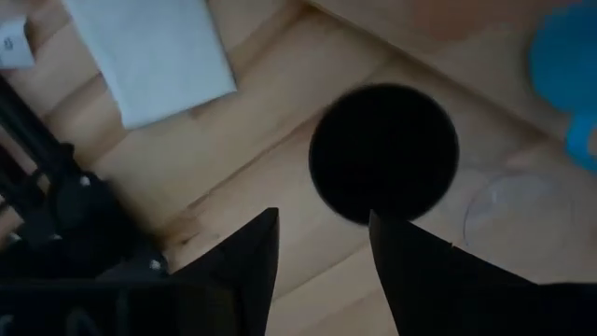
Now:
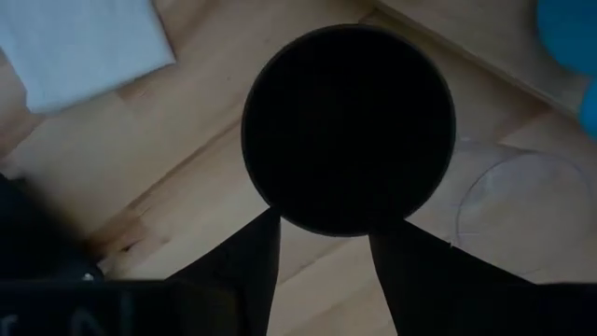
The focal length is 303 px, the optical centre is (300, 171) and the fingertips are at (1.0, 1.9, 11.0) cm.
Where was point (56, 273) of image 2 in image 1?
[129, 260]
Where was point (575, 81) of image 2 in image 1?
[563, 118]
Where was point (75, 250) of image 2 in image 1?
[144, 241]
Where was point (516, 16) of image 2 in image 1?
[514, 65]
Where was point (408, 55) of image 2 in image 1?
[425, 104]
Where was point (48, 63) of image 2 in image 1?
[140, 90]
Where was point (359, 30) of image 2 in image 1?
[392, 87]
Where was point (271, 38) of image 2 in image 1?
[318, 73]
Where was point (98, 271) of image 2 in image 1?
[163, 259]
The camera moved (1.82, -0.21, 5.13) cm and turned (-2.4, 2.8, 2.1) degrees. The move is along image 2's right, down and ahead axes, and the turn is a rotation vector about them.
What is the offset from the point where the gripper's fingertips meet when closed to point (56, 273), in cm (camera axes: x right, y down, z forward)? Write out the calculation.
In image 1: (129, 260)
Lens distortion: small
With the camera's turn undone = (129, 260) rotated by (2.4, -2.8, -2.1) degrees = (114, 255)
Shift in x = 114 - 56 = 58 px
Pixels from centre = 114 - 300 = -186 px
Depth = (focal length * move right - pixels from centre * move ahead) / shift = (303 * 1.82 - (-186) * 5.13) / 58 = (551.46 - (-954.18)) / 58 = 1505.64 / 58 = 26.0 cm
Right of the camera ~ -21.2 cm
Down from the camera ~ 8.9 cm
From the fingertips = (right, down, depth) - fingertips = (-21.2, 8.9, 26.0) - (1.0, 1.9, 11.0) = (-22.2, 7.0, 15.0) cm
If I closed now, would that point be between the fingertips? no
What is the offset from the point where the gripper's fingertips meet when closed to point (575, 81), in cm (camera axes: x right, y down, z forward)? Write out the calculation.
In image 1: (563, 118)
Lens distortion: small
With the camera's turn undone = (563, 118) rotated by (2.4, -2.8, -2.1) degrees = (538, 98)
Shift in x = 538 - 575 = -37 px
Pixels from centre = 538 - 300 = 238 px
Depth = (focal length * move right - pixels from centre * move ahead) / shift = (303 * 1.82 - 238 * 5.13) / (-37) = (551.46 - 1220.94) / (-37) = -669.48 / (-37) = 18.1 cm
Right of the camera ~ 16.6 cm
Down from the camera ~ -5.4 cm
From the fingertips = (right, down, depth) - fingertips = (16.6, -5.4, 18.1) - (1.0, 1.9, 11.0) = (15.6, -7.3, 7.1) cm
If I closed now, would that point be between the fingertips? no
